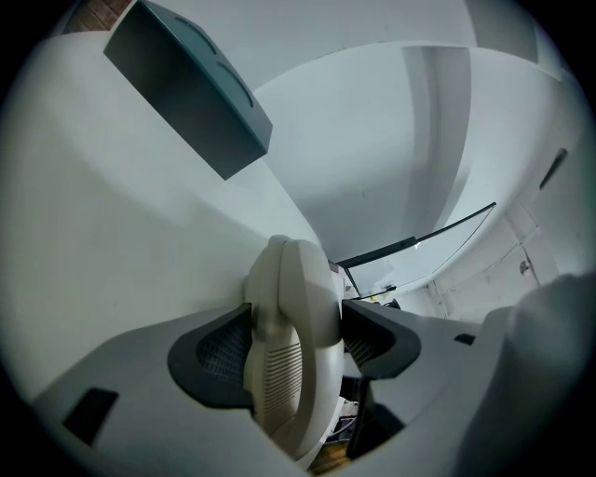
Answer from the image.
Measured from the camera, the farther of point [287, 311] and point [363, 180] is point [363, 180].
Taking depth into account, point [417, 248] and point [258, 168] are 65.3 cm apart.
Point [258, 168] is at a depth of 27.9 cm.
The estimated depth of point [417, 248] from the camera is 49.1 cm.
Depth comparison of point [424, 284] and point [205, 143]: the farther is point [424, 284].
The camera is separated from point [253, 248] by 18.7 cm.
